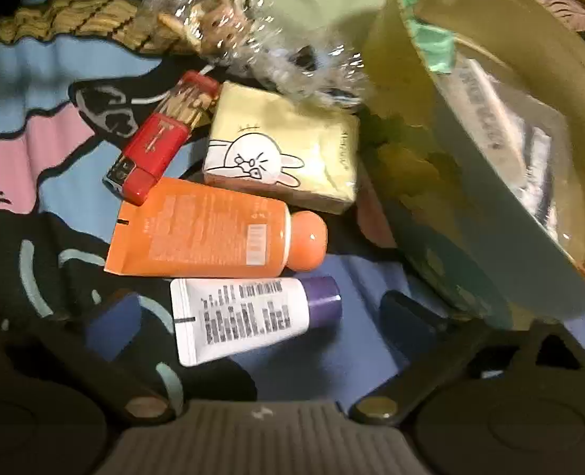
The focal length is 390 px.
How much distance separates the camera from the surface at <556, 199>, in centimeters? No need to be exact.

Somewhere near 26 cm.

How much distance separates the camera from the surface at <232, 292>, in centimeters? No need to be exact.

Somewhere near 17 cm.

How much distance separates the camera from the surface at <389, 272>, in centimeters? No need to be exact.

Somewhere near 20 cm.

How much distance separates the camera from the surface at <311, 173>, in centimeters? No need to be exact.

Somewhere near 19 cm.

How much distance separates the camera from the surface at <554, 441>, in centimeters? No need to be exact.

Somewhere near 4 cm.

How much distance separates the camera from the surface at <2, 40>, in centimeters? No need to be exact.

Somewhere near 18 cm.

